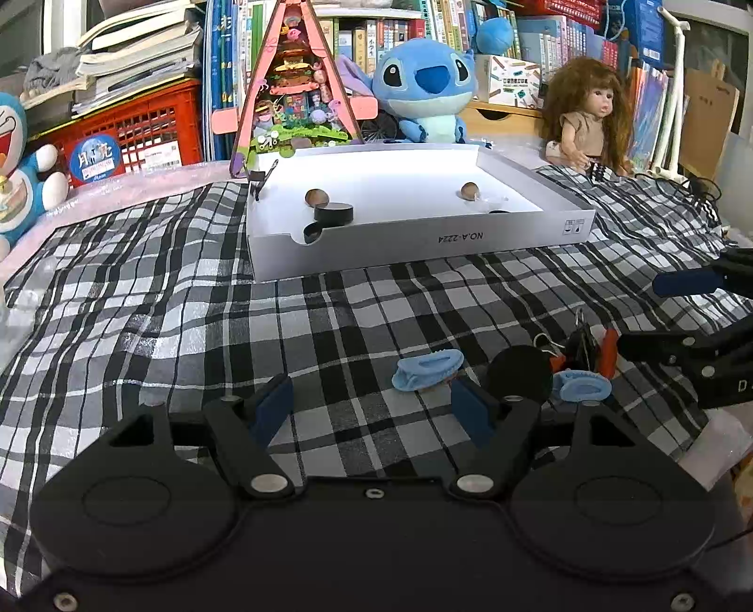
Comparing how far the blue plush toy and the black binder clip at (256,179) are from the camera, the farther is the blue plush toy.
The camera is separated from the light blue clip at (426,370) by 0.162 m.
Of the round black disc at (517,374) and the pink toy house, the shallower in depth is the round black disc.
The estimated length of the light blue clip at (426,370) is 0.038 m.
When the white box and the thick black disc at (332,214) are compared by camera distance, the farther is the thick black disc.
